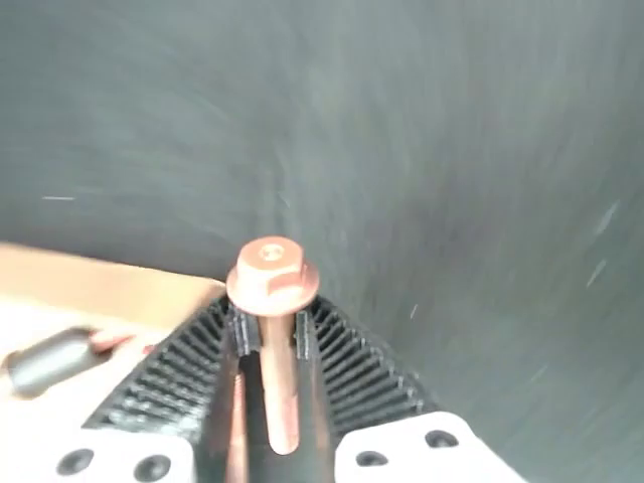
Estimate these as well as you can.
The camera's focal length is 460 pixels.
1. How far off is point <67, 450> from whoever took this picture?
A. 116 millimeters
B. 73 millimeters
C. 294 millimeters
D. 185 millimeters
B.
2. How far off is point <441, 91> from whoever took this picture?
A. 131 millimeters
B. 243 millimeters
A.
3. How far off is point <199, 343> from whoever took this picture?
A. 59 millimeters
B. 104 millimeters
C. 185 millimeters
B.
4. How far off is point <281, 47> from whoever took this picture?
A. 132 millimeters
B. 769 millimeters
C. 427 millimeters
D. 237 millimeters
A.
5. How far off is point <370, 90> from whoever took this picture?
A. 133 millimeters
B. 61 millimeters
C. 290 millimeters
A.
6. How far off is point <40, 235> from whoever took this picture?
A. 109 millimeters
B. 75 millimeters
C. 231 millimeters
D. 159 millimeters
D.
